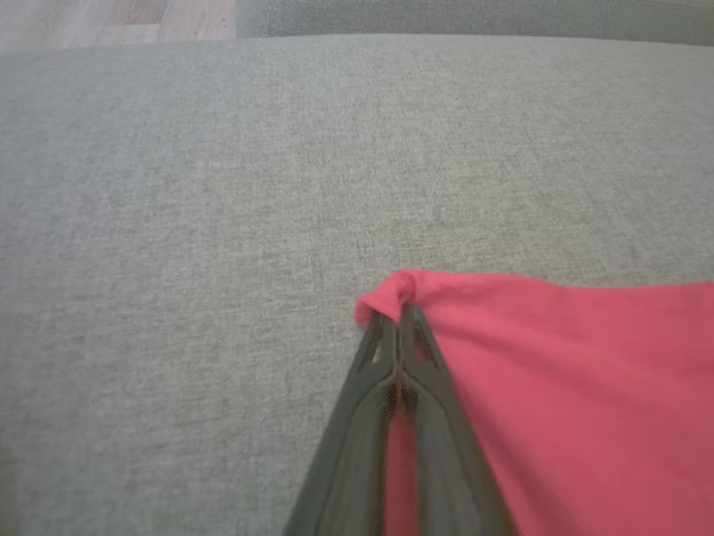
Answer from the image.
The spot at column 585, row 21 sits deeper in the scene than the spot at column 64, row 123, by 17.9cm.
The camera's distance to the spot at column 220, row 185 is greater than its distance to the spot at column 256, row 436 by 4.6cm.
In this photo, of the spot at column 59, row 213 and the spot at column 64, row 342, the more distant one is the spot at column 59, row 213.
